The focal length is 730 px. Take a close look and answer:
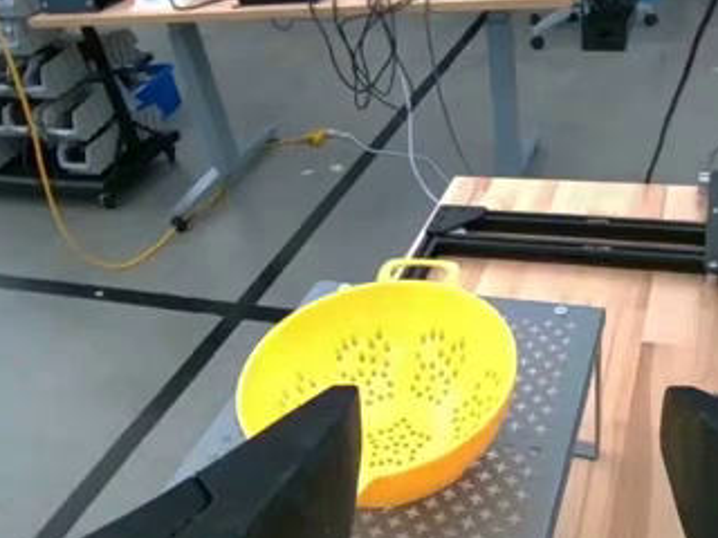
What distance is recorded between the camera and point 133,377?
216.6 cm

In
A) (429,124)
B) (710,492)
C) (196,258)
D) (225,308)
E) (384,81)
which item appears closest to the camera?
(710,492)

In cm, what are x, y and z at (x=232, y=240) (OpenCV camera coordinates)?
(-44.4, -9.8, 268.6)

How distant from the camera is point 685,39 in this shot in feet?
11.24

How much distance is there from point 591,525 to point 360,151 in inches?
104.99

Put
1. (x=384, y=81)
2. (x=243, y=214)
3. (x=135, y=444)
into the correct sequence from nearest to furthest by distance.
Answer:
(x=135, y=444), (x=243, y=214), (x=384, y=81)

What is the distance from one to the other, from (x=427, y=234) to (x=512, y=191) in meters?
0.15

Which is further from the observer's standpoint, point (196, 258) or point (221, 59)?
point (221, 59)

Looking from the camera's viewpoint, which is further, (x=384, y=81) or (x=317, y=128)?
(x=384, y=81)

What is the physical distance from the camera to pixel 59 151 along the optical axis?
3043mm

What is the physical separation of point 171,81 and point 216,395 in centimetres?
205.8

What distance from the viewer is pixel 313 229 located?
104.39 inches

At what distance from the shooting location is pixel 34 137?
2.93m

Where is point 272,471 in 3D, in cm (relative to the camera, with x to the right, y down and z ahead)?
(-0.9, 2.1, 7.7)

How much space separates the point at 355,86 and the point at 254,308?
1510 millimetres

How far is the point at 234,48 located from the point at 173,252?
219.4 cm

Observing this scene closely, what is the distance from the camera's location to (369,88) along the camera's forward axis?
10.972 feet

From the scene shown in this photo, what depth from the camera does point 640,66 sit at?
3269 mm

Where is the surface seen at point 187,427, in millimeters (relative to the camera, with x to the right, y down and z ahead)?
(-442, 414, 1949)

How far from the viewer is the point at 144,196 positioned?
312.1cm

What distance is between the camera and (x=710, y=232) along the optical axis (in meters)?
0.75

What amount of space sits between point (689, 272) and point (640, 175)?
75.02 inches

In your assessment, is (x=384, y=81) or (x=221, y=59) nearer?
(x=384, y=81)
